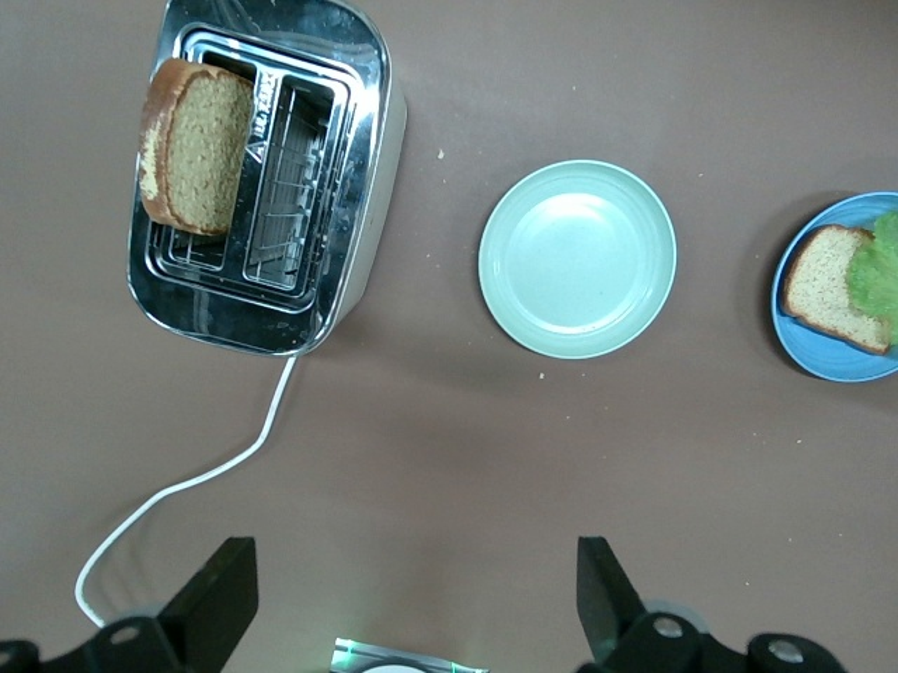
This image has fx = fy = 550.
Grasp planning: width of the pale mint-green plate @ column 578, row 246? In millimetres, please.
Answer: 199mm.
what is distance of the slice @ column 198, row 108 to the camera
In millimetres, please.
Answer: 331mm.
